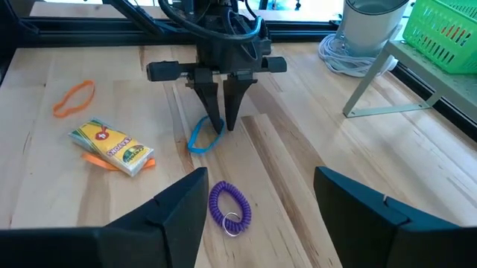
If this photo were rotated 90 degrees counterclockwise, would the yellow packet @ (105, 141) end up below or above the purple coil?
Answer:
below
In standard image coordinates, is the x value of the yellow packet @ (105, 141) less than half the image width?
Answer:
yes
